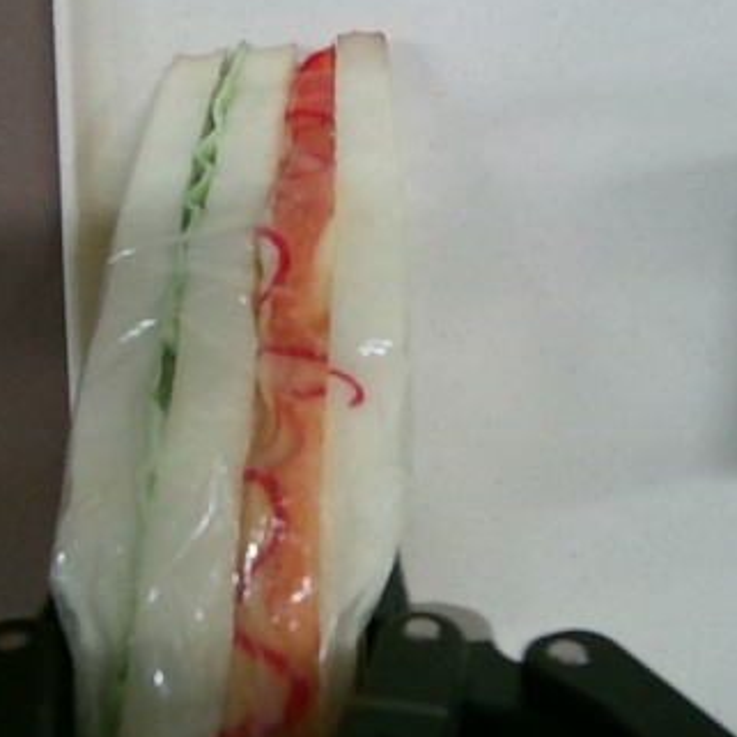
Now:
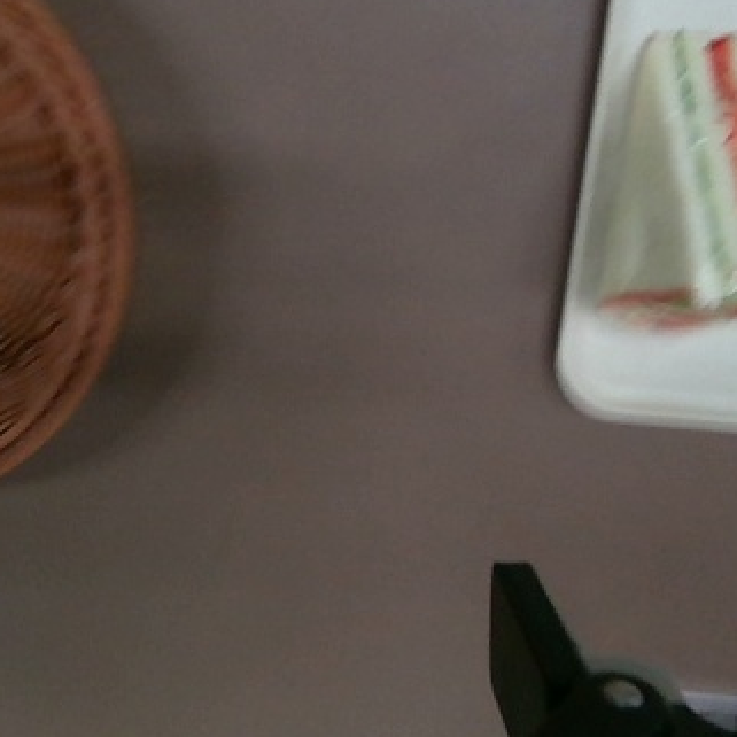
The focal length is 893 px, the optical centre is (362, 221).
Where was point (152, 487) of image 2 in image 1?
out of view
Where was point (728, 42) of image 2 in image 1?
[329, 60]
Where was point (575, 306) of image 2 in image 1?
hidden
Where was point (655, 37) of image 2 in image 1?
[173, 71]
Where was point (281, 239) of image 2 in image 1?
out of view
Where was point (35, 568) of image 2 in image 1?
out of view
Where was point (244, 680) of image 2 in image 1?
out of view
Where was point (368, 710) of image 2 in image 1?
out of view
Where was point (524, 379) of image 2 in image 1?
out of view
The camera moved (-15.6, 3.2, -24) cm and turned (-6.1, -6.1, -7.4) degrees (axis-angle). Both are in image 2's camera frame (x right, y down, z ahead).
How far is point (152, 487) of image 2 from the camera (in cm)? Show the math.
In image 1: out of view, so can't triangulate
Estimated depth ≈ 48.2 cm
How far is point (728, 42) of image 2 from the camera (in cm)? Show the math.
In image 1: (329, 60)
Lens distortion: small
Without the rotation = (329, 60) rotated by (6.1, 6.1, 7.4) degrees = (452, -38)
Shift in x = 452 − 728 = -276 px
Pixels from centre = 452 − 362 = 90 px
Depth = (focal length × move right − pixels from centre × move ahead) / shift = (893 × (-15.6) − 90 × (-24)) / (-276) = (-13930.8 − (-2160)) / (-276) = -11770.8 / (-276) = 42.6 cm
